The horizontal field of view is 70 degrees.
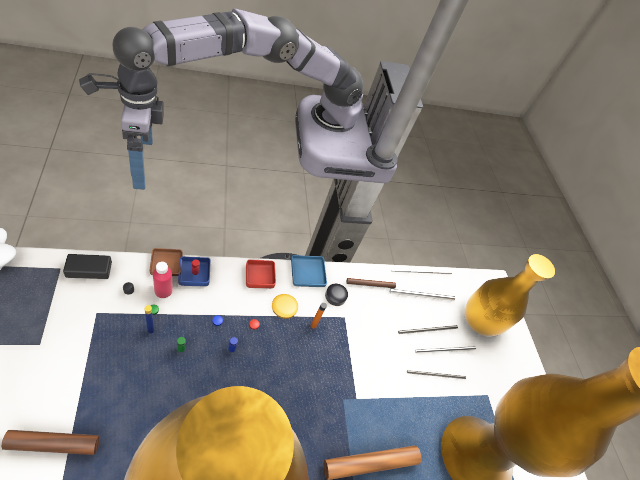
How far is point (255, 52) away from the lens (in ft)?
3.032

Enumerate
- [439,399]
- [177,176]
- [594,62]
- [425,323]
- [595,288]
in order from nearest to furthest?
[439,399] < [425,323] < [177,176] < [595,288] < [594,62]

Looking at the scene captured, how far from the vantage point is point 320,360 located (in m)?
1.259

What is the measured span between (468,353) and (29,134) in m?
2.390

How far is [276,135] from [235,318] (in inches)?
70.57

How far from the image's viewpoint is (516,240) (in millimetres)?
2791

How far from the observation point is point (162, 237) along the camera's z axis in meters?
2.215

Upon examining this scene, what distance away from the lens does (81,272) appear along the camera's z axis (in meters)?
1.213

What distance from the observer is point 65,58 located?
9.193ft

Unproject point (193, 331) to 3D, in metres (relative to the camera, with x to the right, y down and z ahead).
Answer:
(-0.339, 0.245, 1.223)

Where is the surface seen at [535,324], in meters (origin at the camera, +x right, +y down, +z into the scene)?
(1.151, 0.451, 2.440)

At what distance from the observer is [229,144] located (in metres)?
2.697

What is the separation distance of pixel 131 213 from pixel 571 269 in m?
2.516

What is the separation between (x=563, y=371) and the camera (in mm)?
2305

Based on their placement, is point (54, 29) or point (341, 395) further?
point (54, 29)

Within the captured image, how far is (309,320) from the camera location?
1.324m

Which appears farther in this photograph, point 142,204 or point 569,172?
point 569,172

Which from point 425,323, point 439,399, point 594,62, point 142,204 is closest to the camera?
point 439,399

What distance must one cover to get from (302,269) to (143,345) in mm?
502

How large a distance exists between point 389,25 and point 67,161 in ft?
6.775

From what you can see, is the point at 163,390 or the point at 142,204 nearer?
the point at 163,390

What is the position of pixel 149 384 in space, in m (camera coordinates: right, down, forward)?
(-0.417, 0.354, 1.118)

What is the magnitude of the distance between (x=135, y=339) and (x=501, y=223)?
7.709 ft
